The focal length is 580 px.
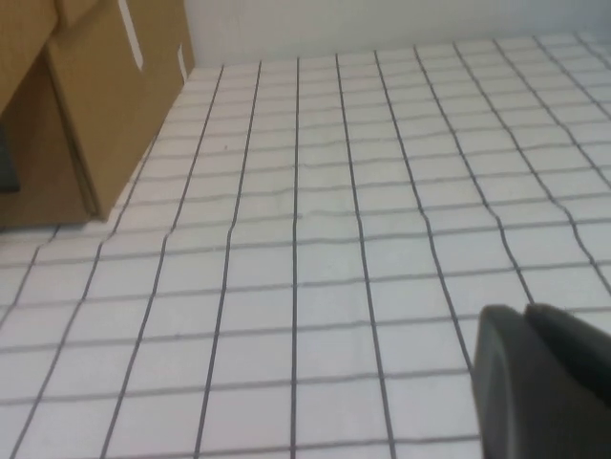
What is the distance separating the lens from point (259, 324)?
1.157 feet

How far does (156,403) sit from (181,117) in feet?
1.278

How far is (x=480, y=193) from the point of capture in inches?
17.52

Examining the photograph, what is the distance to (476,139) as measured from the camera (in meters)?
0.517

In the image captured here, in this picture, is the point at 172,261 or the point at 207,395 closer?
the point at 207,395

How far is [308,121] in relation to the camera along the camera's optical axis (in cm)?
58.6

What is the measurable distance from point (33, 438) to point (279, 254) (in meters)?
0.187

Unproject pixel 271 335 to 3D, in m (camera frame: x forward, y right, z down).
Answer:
(0.345, -0.016, 0.059)

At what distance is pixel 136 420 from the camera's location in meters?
0.305

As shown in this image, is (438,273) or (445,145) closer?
(438,273)

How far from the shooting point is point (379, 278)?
0.376 metres

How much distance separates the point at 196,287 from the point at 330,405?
0.135m

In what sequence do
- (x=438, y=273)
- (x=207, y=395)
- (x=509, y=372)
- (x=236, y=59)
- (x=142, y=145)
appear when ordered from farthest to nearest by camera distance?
(x=236, y=59) > (x=142, y=145) > (x=438, y=273) > (x=207, y=395) > (x=509, y=372)

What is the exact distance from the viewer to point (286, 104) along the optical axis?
0.627 m

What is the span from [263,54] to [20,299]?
46.1 cm

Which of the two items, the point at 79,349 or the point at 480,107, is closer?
the point at 79,349

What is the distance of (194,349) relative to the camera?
34.2cm

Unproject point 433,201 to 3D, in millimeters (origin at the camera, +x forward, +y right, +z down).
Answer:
(443, 104, -27)

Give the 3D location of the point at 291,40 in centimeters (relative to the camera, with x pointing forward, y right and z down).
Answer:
(72.7, -0.8, -24.5)

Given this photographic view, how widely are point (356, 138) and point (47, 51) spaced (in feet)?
0.894

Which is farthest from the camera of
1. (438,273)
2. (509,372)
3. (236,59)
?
(236,59)

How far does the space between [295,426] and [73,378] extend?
0.136 m

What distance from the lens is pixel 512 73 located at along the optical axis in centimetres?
63.0
